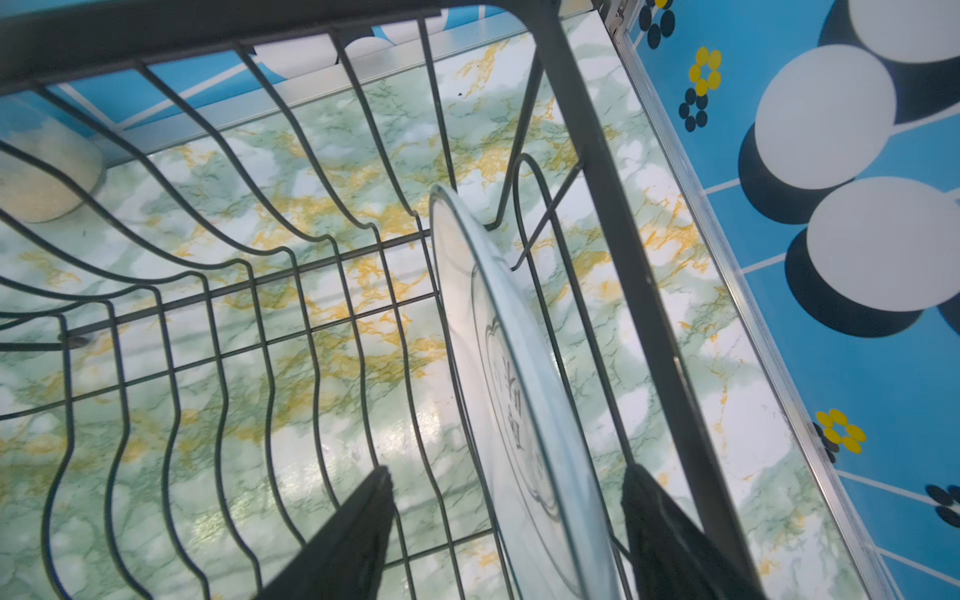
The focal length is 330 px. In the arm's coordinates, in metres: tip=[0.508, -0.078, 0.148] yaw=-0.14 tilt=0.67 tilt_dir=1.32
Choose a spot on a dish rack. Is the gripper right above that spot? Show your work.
Dish rack: at (125, 367)
Spot straight below the gripper: (484, 420)
Offset right in the picture ≈ -0.223 m
Offset up in the picture ≈ 0.030 m
Picture right, in the arm's axes = (cos(yaw), sin(yaw)) = (cos(-0.14), sin(-0.14)) = (0.990, -0.140)
Picture up, in the arm's axes = (-sin(yaw), cos(yaw)) = (0.140, 0.990)
Move = offset right × picture right + offset up × picture up = -0.223 × (0.990, -0.140) + 0.030 × (0.140, 0.990) = (-0.217, 0.061) m
New position = tip + move = (0.508, -0.078) + (-0.217, 0.061) = (0.291, -0.017) m
Length of the move = √((-0.217)² + 0.061²) = 0.225 m
Lined up (within 0.02 m)? 0.225 ≥ 0.02, so no
